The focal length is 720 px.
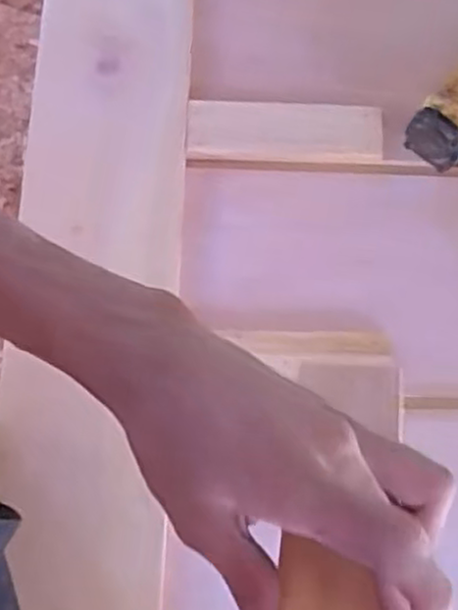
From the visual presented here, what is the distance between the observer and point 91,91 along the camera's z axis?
0.678 m

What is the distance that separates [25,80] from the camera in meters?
1.606

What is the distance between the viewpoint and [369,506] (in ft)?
0.748

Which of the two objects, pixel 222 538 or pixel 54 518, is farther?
pixel 54 518

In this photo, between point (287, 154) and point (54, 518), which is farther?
point (287, 154)

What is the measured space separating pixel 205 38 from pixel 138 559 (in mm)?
481

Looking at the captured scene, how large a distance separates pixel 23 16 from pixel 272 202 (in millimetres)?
1222

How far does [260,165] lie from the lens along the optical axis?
0.664 m

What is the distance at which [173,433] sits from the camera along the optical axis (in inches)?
11.20

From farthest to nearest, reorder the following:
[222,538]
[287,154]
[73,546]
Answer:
[287,154] → [73,546] → [222,538]

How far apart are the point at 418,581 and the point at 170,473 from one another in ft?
0.356

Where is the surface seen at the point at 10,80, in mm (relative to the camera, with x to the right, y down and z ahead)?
(-451, -468, 1604)

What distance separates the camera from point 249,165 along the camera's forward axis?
662 millimetres

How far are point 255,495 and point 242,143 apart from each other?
46.1 centimetres

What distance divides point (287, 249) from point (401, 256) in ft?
0.335

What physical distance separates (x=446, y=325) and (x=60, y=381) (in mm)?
328

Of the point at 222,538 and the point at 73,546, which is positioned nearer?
the point at 222,538

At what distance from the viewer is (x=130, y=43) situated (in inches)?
27.91

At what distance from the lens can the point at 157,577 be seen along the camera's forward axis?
1.861 feet

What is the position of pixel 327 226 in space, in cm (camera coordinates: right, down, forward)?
(9.0, -7.0, 63.9)

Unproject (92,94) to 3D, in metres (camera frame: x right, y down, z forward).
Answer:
(-0.119, -0.188, 0.676)

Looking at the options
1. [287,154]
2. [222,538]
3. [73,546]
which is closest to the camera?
[222,538]

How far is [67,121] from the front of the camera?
0.668m
